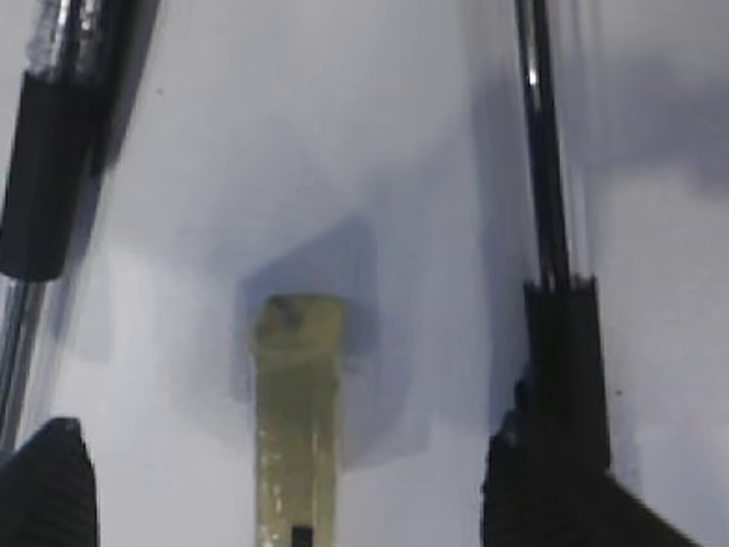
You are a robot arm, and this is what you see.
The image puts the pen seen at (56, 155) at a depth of 0.127 metres.
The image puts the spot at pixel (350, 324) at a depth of 0.142 metres.
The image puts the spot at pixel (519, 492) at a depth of 0.104 metres.
